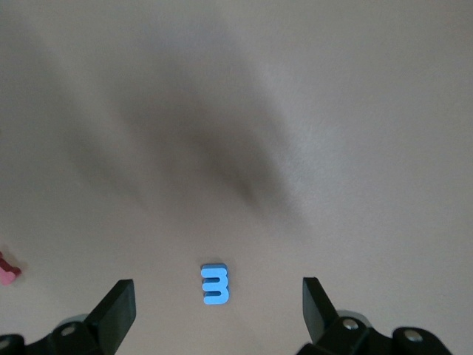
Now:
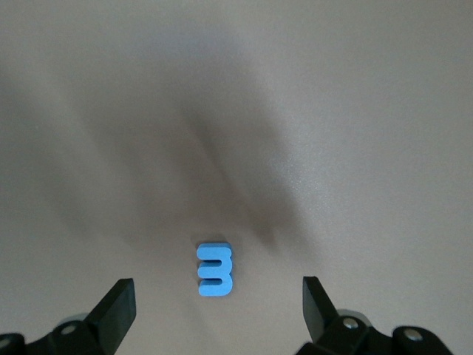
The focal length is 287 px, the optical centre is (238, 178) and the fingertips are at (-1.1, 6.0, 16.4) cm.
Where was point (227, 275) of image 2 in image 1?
[224, 288]
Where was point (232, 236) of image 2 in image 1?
[227, 258]
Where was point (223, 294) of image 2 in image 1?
[222, 303]
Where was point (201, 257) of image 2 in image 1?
[204, 275]
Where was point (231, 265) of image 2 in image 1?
[227, 280]
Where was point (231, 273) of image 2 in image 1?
[228, 286]
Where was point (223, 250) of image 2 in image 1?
[220, 270]
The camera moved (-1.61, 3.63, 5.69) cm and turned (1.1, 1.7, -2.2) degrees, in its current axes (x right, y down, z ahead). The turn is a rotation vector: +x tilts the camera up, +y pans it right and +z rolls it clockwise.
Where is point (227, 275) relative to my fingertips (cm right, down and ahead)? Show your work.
Same point in image 1: (224, 288)
Lens distortion: small
Corrected for the turn = (224, 288) rotated by (-1.1, -1.7, 2.2) degrees = (211, 294)
Disparity in y = 294 - 275 = 19 px
Pixels from centre = 294 - 178 = 116 px
Depth = (focal length * move down - pixels from centre * move ahead) / disparity = (287 * 3.63 - 116 * 5.69) / 19 = (1041.81 - 660.04) / 19 = 381.77 / 19 = 20.1 cm
Right of the camera = (x - centre x) * depth / focal length = (227 - 238) * 20.1 / 287 = -0.8 cm
Down from the camera = (y - centre y) * depth / focal length = (275 - 178) * 20.1 / 287 = 6.8 cm
Offset = (right, down, depth) - fingertips = (-0.8, 6.8, 20.1) - (-1.1, 6.0, 16.4) = (0.3, 0.8, 3.7) cm
If I closed now, would that point be between the fingertips? no
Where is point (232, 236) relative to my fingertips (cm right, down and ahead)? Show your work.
Same point in image 1: (227, 258)
Lens distortion: small
Corrected for the turn = (227, 258) rotated by (-1.1, -1.7, 2.2) degrees = (215, 263)
Disparity in y = 263 - 236 = 27 px
Pixels from centre = 263 - 178 = 85 px
Depth = (focal length * move down - pixels from centre * move ahead) / disparity = (287 * 3.63 - 85 * 5.69) / 27 = (1041.81 - 483.65) / 27 = 558.16 / 27 = 20.7 cm
Right of the camera = (x - centre x) * depth / focal length = (232 - 238) * 20.7 / 287 = -0.4 cm
Down from the camera = (y - centre y) * depth / focal length = (236 - 178) * 20.7 / 287 = 4.2 cm
Offset = (right, down, depth) - fingertips = (-0.4, 4.2, 20.7) - (-1.1, 6.0, 16.4) = (0.7, -1.8, 4.3) cm
If I closed now, would that point be between the fingertips? no
